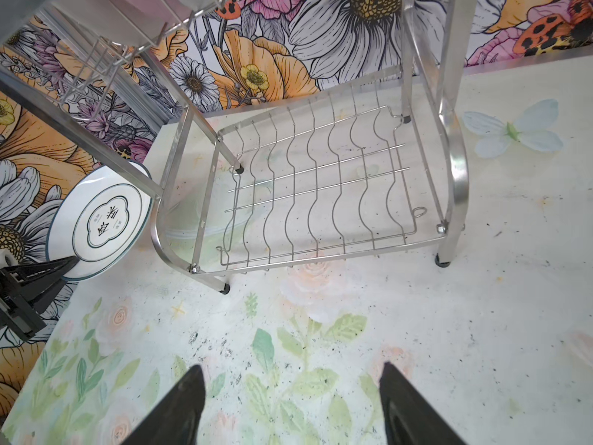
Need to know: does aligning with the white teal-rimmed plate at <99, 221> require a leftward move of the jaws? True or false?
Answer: True
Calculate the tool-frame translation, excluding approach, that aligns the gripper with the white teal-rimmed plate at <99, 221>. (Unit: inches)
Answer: The gripper should go 12.1 in left and 2.9 in down.
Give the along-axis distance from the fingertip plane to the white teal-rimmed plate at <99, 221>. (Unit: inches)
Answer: Something like 11.6 in.
